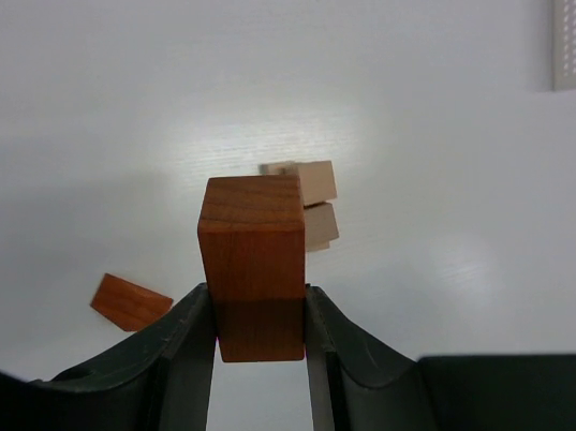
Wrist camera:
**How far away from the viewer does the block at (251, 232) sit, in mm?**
It's 115 mm away.

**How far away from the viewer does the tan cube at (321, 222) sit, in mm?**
It's 333 mm away.

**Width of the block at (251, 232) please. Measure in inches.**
The block at (251, 232): about 1.1 in.

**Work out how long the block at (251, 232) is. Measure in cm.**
Roughly 6.4 cm at its longest.

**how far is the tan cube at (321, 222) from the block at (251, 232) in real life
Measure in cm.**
Roughly 22.2 cm in a straight line.

